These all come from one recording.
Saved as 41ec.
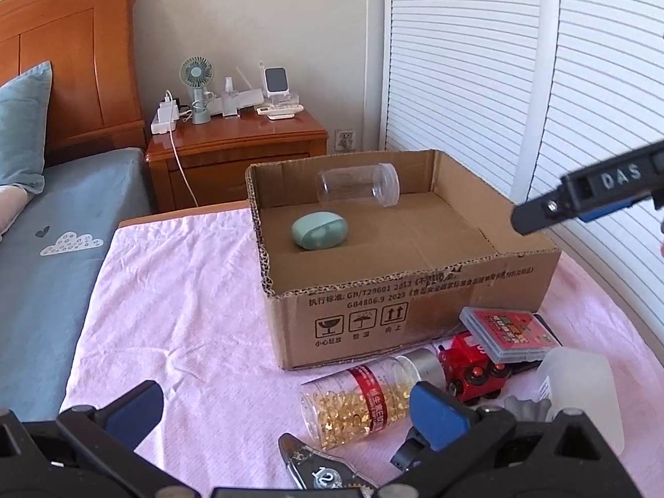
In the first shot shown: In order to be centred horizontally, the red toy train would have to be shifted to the left.
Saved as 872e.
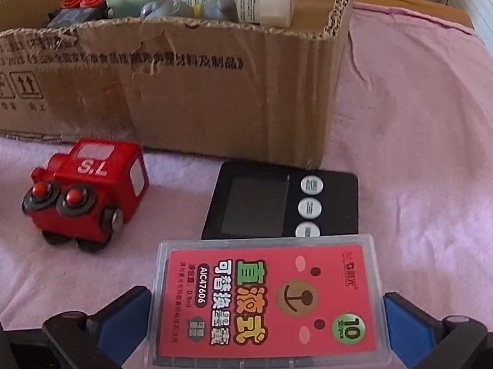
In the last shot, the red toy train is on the left.
